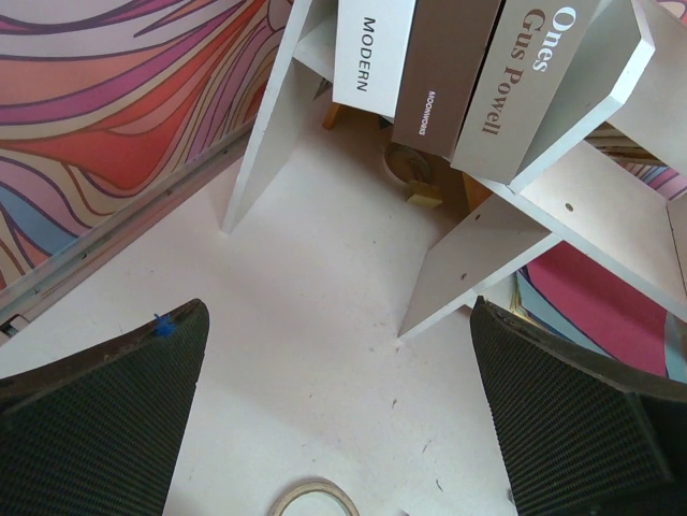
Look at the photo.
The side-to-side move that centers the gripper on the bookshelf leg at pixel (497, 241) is 6 inches right.
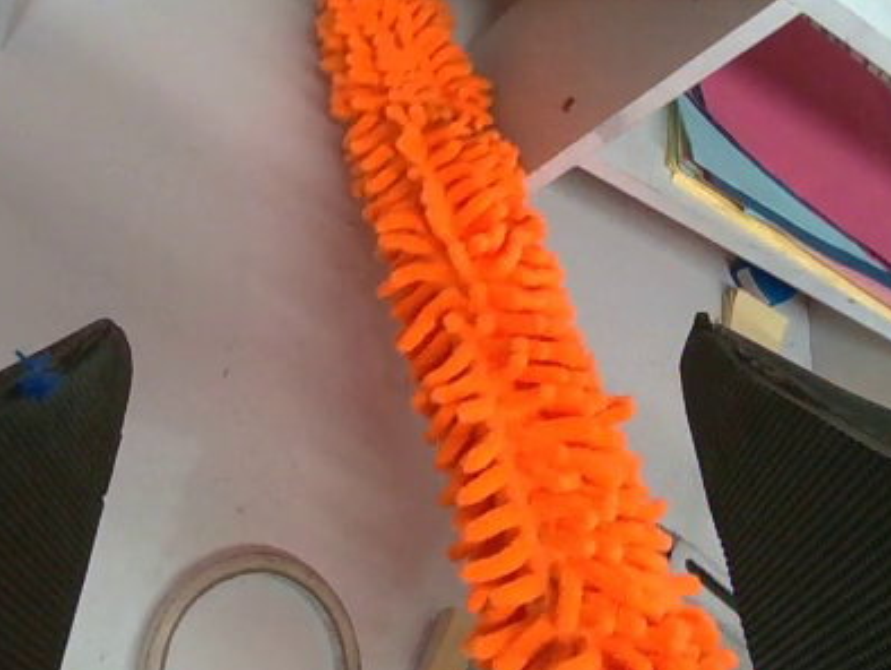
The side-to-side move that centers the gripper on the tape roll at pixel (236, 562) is 3 inches left.
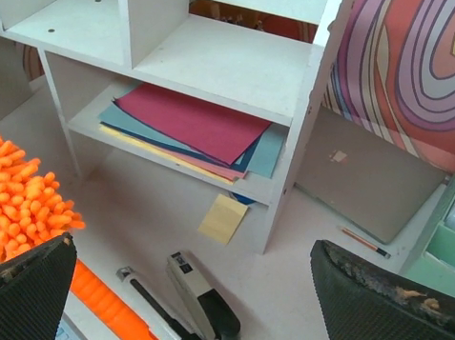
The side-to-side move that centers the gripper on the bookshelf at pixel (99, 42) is 5 inches left.
